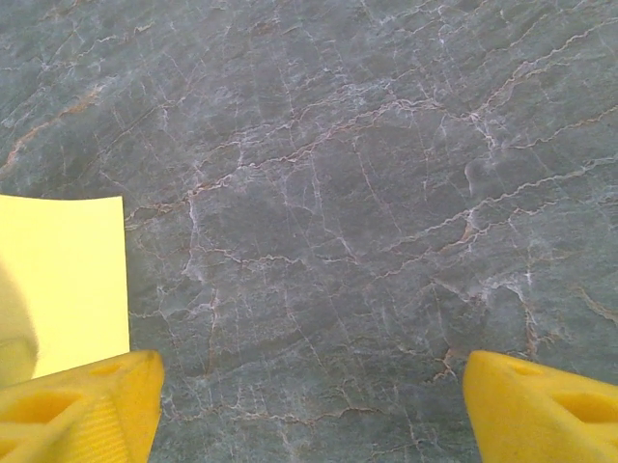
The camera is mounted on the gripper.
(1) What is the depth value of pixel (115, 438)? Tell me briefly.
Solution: Pixel (115, 438) lies at roughly 7.3 cm from the camera.
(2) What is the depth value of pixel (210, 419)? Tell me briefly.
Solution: Pixel (210, 419) lies at roughly 17.4 cm from the camera.
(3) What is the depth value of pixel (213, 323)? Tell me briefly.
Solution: Pixel (213, 323) lies at roughly 18.3 cm from the camera.
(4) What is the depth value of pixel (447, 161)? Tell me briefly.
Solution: Pixel (447, 161) lies at roughly 16.4 cm from the camera.
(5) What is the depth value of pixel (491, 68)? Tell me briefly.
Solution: Pixel (491, 68) lies at roughly 16.7 cm from the camera.
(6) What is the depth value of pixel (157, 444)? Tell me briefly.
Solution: Pixel (157, 444) lies at roughly 17.9 cm from the camera.
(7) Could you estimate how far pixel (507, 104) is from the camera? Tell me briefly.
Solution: The photo places pixel (507, 104) at a depth of 16.1 cm.
